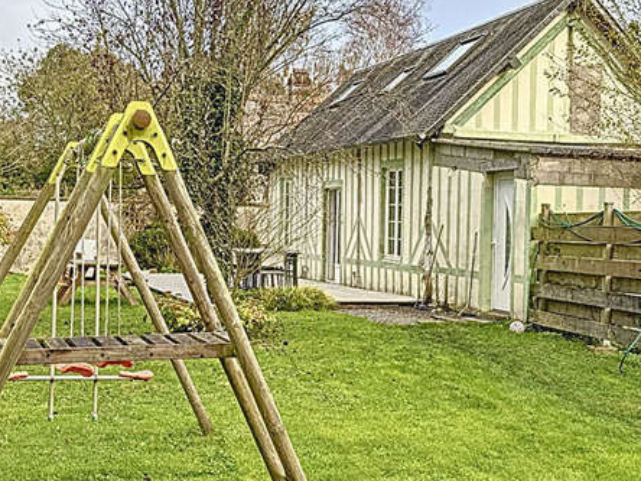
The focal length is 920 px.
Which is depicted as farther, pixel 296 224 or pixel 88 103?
pixel 296 224

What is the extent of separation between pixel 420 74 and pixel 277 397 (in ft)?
36.8

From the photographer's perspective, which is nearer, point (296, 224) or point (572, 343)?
point (572, 343)

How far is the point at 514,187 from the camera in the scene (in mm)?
12474

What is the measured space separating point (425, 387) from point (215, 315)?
404cm

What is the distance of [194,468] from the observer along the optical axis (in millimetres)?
5521

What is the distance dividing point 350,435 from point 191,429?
1.12 metres

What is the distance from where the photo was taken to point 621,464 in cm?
567

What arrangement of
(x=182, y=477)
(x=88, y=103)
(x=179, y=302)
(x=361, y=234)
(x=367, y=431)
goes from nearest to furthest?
(x=182, y=477), (x=367, y=431), (x=179, y=302), (x=88, y=103), (x=361, y=234)

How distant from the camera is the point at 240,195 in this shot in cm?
1106

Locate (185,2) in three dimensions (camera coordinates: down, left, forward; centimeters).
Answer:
(-284, 160, 1092)

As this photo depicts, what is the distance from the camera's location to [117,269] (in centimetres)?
596

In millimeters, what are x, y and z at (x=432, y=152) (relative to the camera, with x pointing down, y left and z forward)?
(-1364, -1734, 14129)

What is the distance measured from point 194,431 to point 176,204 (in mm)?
2593

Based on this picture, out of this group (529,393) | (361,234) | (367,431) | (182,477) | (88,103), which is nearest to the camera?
(182,477)

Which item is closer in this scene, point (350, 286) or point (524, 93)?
point (524, 93)

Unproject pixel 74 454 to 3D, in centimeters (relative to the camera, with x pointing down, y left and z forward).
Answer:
(135, 155, 581)

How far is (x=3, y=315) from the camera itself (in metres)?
12.1

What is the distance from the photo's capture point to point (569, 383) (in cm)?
834

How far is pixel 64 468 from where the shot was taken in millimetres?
5492

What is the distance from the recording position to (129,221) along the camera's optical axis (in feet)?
55.2

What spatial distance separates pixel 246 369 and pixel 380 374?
459 cm

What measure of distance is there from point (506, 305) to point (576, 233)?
2237mm
